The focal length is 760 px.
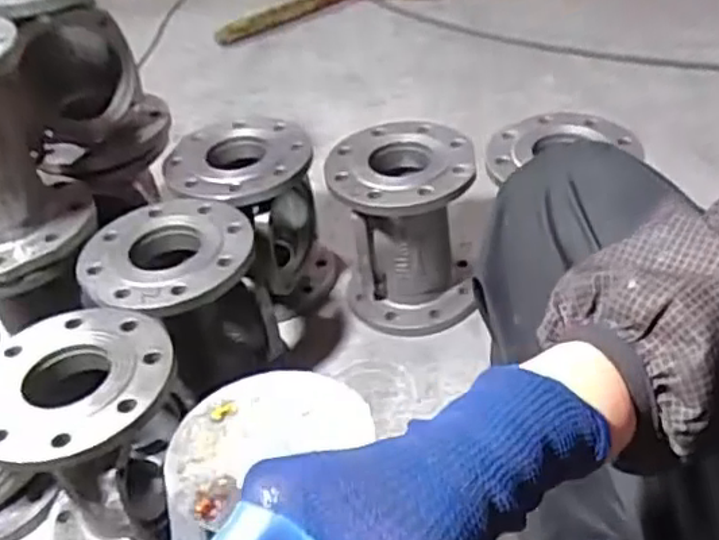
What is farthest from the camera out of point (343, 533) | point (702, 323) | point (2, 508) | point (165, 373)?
point (2, 508)

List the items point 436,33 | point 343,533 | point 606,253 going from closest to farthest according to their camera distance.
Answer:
point 343,533
point 606,253
point 436,33

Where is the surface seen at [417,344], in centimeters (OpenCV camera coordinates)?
(8.4, 10.7, 107.7)

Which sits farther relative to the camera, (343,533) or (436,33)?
(436,33)

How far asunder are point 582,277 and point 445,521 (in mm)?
129

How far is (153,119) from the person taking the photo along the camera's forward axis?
1.105 meters

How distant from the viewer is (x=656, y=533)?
39.3cm

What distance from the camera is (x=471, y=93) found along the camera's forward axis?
177.5cm

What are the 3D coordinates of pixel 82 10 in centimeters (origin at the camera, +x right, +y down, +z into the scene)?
(-32.2, -30.3, 95.2)

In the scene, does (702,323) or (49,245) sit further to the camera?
(49,245)

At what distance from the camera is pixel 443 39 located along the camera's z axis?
1894mm

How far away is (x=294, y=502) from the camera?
0.239 metres

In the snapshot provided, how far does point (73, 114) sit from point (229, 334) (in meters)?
0.374

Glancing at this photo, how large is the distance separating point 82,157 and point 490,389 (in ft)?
2.846

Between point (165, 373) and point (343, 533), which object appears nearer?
point (343, 533)

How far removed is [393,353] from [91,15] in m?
0.566

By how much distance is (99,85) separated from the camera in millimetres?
1129

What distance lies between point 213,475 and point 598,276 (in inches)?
16.07

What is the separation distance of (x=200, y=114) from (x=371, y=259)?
3.107 feet

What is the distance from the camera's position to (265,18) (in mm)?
1991

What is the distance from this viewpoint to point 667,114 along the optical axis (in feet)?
5.005

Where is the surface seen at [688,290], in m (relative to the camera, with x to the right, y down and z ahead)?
(0.127, 0.008, 0.285)

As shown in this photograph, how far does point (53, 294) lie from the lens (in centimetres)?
93.3
